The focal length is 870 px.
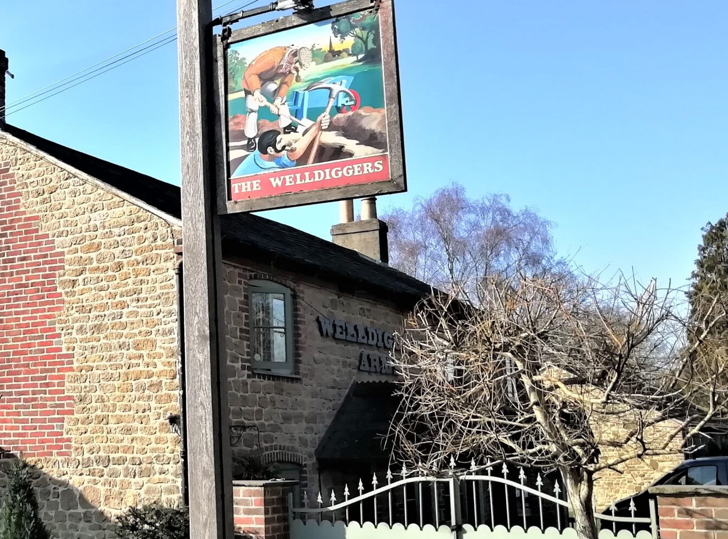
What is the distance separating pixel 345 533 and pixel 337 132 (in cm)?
449

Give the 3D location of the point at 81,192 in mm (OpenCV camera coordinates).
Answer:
(-3612, -991, 10961)

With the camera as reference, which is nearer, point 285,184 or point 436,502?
point 285,184

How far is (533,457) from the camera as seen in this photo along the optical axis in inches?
285

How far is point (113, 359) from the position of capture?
10420 mm

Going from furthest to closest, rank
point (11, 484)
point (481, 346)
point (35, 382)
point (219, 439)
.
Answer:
point (35, 382) > point (11, 484) > point (481, 346) > point (219, 439)

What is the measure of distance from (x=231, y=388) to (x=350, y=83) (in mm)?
6267

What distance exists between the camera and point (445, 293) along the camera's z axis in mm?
12259

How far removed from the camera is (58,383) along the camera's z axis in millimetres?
10688

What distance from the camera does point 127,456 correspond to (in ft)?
33.3

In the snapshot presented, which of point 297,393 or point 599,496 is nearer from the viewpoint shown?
point 297,393

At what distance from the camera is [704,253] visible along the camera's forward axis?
30.0m

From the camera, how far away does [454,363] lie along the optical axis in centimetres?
873

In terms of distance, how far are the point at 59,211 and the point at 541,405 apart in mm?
7163

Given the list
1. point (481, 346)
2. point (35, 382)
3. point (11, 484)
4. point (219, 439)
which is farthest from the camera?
point (35, 382)

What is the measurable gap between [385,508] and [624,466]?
9515 mm

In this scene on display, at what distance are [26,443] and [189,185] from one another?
6.92 meters

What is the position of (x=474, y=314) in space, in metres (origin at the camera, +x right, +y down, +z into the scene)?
(0.99, 0.41, 7.97)

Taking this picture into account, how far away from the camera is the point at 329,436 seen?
40.7ft

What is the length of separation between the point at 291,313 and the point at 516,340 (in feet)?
18.5

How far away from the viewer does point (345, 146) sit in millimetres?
4916

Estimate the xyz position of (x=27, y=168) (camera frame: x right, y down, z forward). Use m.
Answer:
(-4.48, -1.35, 11.39)
